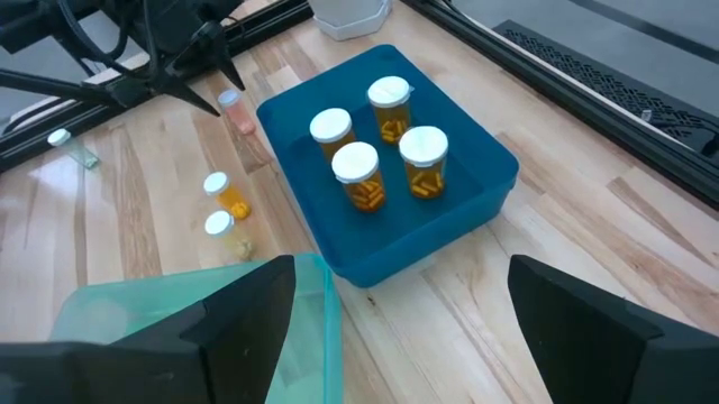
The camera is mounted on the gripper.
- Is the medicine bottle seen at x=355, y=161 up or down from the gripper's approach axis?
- down
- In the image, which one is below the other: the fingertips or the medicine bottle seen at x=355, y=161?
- the fingertips
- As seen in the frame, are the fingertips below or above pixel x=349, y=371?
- above
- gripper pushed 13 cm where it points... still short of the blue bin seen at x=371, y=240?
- yes
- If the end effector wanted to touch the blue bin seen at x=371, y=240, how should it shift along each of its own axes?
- 0.4 cm to the left, 11.0 cm down and 24.7 cm forward
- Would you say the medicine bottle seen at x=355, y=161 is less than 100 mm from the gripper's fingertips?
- no
